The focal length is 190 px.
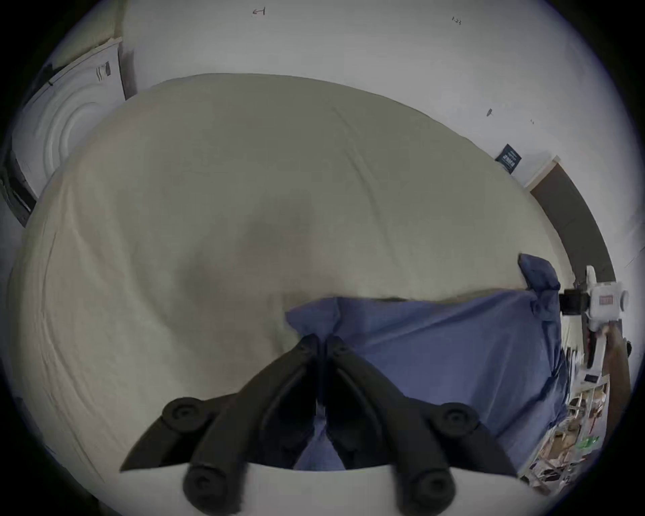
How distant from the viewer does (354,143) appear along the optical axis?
0.242 m

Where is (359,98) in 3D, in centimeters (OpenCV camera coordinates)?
(10.4, -44.9, 40.5)

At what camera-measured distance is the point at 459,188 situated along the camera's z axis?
10.54 inches

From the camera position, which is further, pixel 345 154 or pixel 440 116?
pixel 440 116

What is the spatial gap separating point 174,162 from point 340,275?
229 millimetres

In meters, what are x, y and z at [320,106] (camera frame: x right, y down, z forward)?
(-0.005, -0.301, 0.300)

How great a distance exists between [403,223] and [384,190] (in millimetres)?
47

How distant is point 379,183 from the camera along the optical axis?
0.206m

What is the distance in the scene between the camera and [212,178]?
158mm

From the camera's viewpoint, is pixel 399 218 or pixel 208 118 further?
pixel 208 118

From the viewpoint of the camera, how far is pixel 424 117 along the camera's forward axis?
0.516 metres

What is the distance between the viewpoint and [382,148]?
0.257 metres

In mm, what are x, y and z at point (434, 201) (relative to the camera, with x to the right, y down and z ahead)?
(151, -77, 221)

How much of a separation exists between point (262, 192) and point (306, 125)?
0.166 metres

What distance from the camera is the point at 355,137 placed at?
0.254m

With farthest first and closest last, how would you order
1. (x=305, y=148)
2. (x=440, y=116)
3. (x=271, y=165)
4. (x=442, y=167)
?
(x=440, y=116) > (x=442, y=167) > (x=305, y=148) > (x=271, y=165)

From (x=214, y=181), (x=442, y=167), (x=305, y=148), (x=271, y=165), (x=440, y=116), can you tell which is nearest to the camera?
(x=214, y=181)

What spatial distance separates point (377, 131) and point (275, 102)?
0.665ft

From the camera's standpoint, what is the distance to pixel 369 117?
0.324 meters

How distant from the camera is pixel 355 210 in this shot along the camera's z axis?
0.176 metres

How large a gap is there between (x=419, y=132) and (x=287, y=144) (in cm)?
36.1

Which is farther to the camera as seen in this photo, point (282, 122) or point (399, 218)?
point (282, 122)

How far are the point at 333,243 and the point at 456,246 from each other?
15.7 centimetres
